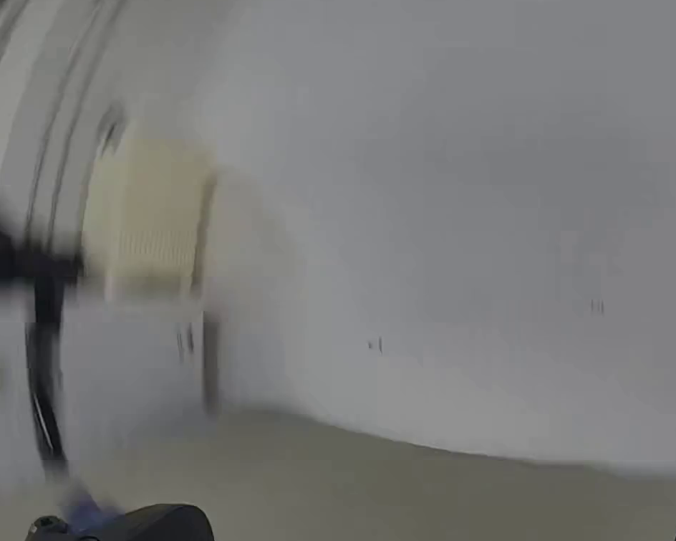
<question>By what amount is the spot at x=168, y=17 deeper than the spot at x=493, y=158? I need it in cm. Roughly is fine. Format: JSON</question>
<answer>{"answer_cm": 71}</answer>
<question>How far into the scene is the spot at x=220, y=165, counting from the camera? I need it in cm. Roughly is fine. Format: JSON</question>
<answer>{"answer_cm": 154}</answer>
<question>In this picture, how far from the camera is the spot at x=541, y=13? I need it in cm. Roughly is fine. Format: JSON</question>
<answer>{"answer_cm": 106}</answer>
